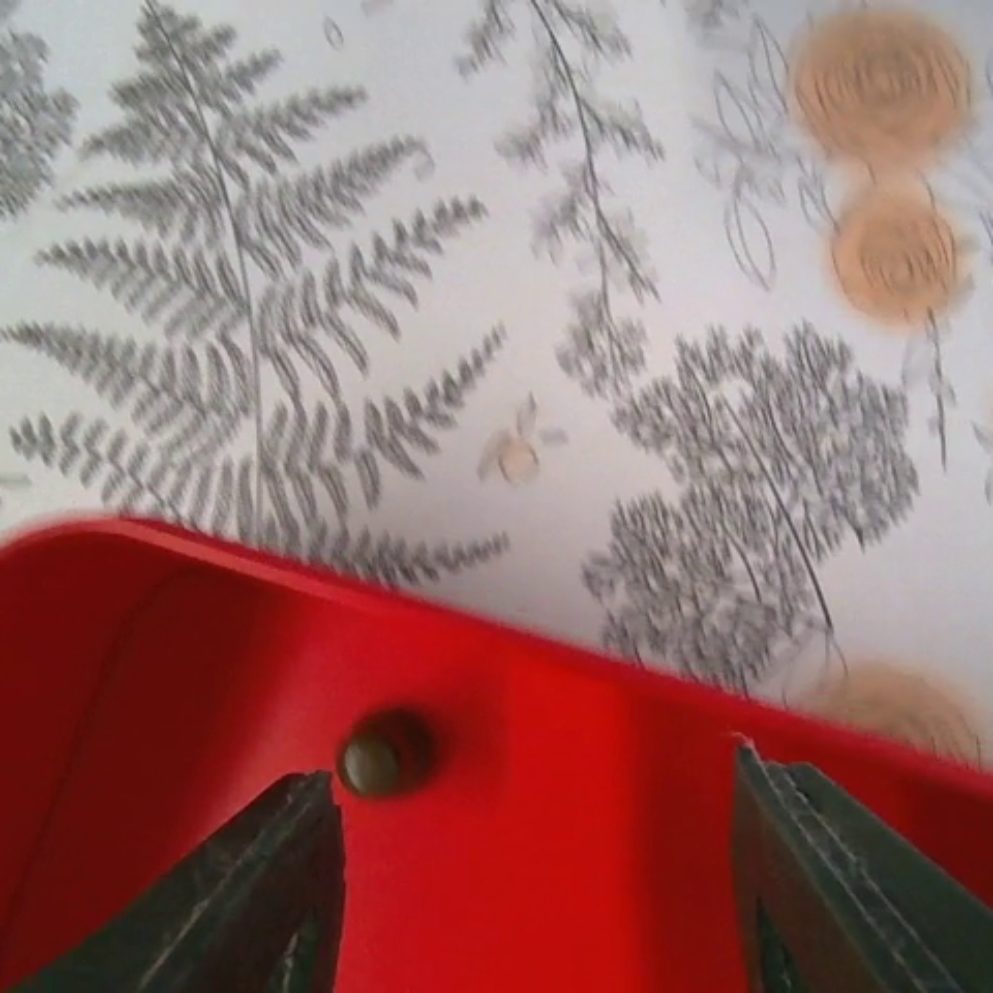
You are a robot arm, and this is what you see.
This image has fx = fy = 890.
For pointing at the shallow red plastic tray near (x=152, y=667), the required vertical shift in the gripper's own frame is down.
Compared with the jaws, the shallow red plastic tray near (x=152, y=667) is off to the left.
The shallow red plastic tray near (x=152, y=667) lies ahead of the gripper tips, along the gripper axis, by 62 mm.
